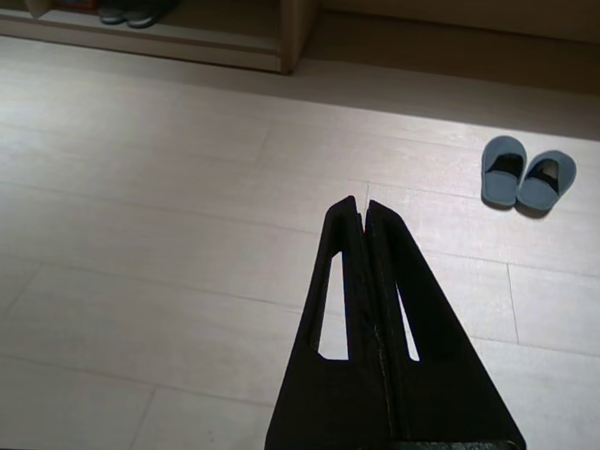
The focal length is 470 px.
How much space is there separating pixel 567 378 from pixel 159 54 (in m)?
1.401

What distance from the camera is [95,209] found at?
1.032m

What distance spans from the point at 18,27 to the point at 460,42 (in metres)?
1.467

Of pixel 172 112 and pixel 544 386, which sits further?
pixel 172 112

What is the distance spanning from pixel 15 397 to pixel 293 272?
499 millimetres

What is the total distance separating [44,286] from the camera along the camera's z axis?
889 millimetres

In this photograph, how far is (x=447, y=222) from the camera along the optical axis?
1039 mm

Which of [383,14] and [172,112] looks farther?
[383,14]

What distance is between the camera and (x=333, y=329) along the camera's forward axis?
806 mm

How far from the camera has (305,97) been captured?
1.376 meters

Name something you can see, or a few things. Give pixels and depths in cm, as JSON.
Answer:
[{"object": "slippers", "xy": [528, 180], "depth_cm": 111.1}]

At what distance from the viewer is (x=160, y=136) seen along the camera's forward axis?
48.13 inches

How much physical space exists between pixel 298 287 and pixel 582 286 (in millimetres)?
578

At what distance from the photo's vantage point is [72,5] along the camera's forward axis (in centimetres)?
154.2

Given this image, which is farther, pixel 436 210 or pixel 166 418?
pixel 436 210

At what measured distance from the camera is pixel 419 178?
3.742 ft

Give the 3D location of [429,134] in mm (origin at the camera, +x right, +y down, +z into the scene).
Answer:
(354, -248, 1268)

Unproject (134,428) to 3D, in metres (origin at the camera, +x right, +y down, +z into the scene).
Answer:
(-0.250, 0.307, 0.714)
